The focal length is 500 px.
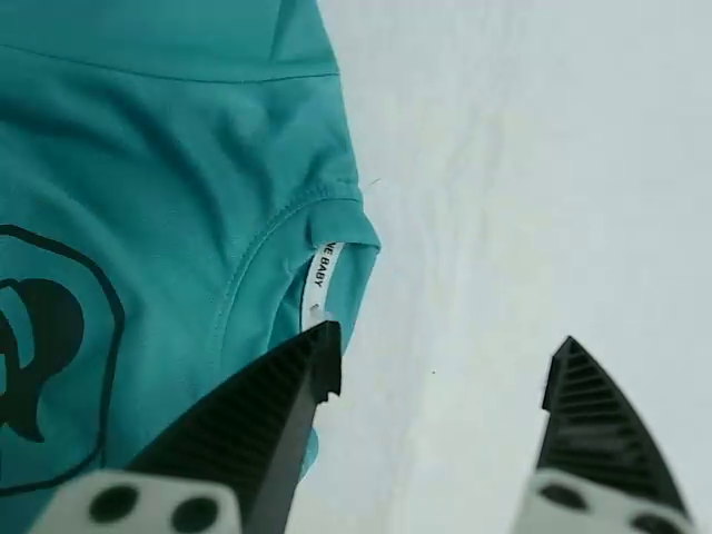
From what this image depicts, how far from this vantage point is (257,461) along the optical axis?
0.283 feet

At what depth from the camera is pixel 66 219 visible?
0.18 m

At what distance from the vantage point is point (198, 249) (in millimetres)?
200

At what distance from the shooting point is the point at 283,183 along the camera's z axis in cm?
20.2

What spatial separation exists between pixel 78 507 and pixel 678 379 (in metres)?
0.25

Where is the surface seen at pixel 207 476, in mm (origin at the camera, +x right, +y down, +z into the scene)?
(-26, 34, 82)

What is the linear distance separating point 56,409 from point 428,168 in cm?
16.8

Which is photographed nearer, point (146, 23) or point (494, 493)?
point (146, 23)

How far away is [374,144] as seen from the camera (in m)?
0.21

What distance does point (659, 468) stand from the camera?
8.2 centimetres

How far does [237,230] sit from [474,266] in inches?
3.97

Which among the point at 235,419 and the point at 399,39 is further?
the point at 399,39

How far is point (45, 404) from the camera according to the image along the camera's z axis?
180 mm

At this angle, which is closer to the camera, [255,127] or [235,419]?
[235,419]

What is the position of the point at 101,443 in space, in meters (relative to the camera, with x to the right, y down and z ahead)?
(-0.095, 0.063, 0.181)

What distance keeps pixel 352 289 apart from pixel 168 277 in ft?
0.24

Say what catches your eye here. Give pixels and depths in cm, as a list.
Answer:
- teal shirt (167, 200): 19.7 cm
- collar label (319, 279): 20.9 cm

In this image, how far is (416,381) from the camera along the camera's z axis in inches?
8.73
